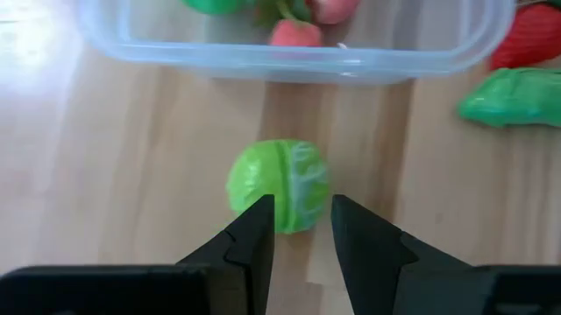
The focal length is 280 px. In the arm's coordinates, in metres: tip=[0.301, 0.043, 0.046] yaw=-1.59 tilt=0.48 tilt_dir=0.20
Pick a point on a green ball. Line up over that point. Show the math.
Green ball: pixel (279, 169)
Spot straight below the gripper: (310, 206)
Gap right in the picture ≈ -0.015 m
Gap up in the picture ≈ 0.018 m
Picture right, in the arm's axes = (cos(yaw), sin(yaw)) = (cos(-1.59), sin(-1.59)) = (-0.019, -1.000)
Picture up, in the arm's axes = (-sin(yaw), cos(yaw)) = (1.000, -0.019)
Move = gap right × picture right + gap up × picture up = -0.015 × (-0.019, -1.000) + 0.018 × (1.000, -0.019) = (0.018, 0.015) m
Goal = tip + move = (0.301, 0.043) + (0.018, 0.015) = (0.319, 0.058) m
Distance to move = √(0.018² + 0.015²) = 0.023 m
Already lined up (within 0.02 m)? 0.023 ≥ 0.02, so no
